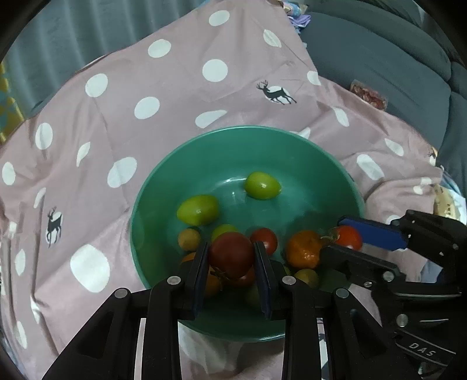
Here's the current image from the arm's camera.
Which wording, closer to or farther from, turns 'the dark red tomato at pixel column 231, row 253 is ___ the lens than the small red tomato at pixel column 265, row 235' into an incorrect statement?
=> Farther from
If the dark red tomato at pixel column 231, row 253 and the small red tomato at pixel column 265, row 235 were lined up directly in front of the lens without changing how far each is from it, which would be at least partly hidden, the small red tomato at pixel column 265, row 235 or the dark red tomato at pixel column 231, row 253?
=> The small red tomato
